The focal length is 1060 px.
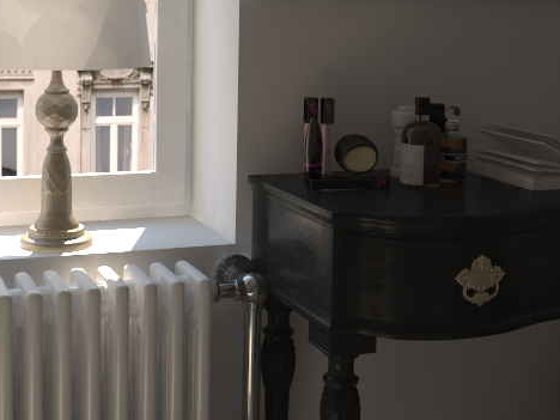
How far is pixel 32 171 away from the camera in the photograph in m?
2.05

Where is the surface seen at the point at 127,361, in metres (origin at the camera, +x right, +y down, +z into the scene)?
(-0.25, 0.25, 1.76)

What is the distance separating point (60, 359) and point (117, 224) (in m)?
0.45

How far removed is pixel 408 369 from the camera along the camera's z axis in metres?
2.17

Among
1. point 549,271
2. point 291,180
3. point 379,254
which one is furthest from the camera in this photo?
point 291,180

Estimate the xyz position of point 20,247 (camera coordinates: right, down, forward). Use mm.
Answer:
(-467, 67, 1896)

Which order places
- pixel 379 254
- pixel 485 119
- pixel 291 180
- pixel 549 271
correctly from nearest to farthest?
pixel 379 254 < pixel 549 271 < pixel 291 180 < pixel 485 119

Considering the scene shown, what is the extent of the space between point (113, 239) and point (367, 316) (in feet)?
1.79

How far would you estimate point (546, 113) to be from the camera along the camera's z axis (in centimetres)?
219

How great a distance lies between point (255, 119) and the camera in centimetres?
194

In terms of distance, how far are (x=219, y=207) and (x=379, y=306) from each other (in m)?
0.49

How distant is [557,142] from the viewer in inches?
73.8

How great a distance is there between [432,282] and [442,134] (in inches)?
14.9

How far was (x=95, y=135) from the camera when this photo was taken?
6.84ft

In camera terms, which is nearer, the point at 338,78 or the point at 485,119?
the point at 338,78

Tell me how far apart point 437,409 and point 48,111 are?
1.00 m

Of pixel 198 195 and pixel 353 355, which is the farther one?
pixel 198 195

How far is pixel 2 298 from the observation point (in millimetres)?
1654

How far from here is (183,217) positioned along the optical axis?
2.19 meters

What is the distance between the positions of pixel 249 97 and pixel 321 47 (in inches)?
6.7

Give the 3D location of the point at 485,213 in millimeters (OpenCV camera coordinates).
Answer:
(315, 3, 1659)

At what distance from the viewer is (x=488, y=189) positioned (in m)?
1.87

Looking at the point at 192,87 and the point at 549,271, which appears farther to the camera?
the point at 192,87
